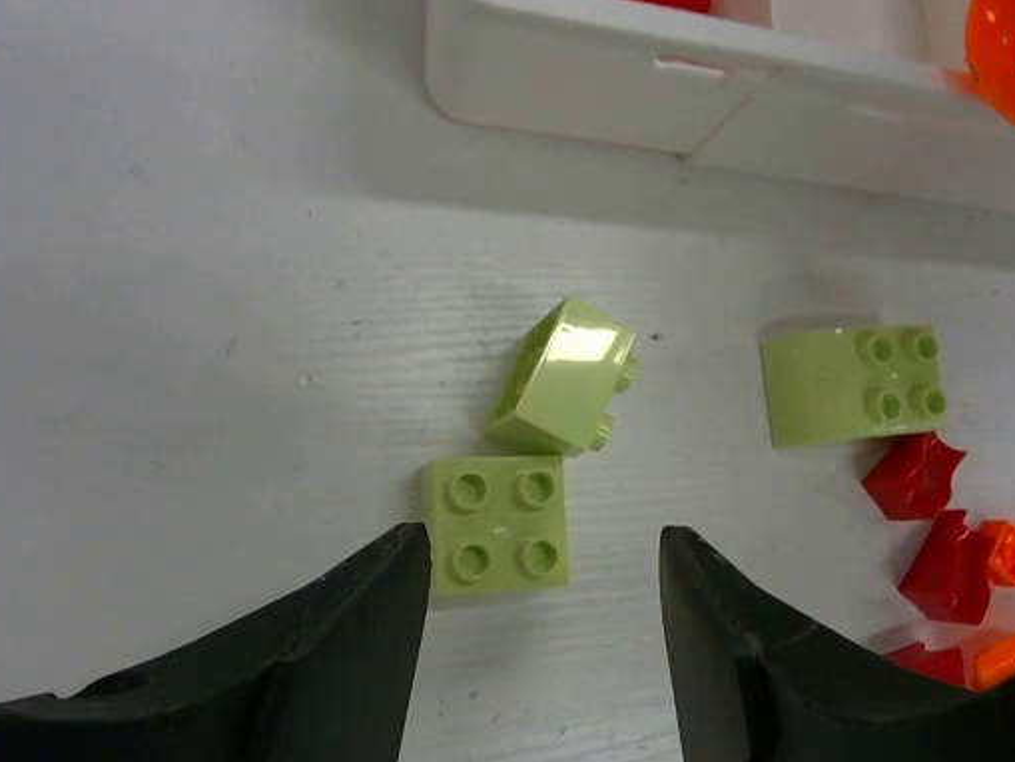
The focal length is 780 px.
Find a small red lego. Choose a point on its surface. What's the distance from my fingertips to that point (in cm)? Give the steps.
Where the fingertips would meet: pixel (554, 541), depth ~ 14.9 cm
Small red lego: pixel (910, 483), depth ~ 22.6 cm
Forward = object depth - fingertip depth = 22.6 - 14.9 = 7.7 cm
Right of the fingertips ~ 10.0 cm
Down from the fingertips ~ -0.8 cm
Total distance = sqrt(forward**2 + right**2 + down**2) = sqrt(7.7**2 + 10.0**2 + (-0.8)**2) = 12.6 cm
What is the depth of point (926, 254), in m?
0.256
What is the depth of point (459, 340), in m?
0.201
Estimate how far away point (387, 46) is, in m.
0.203
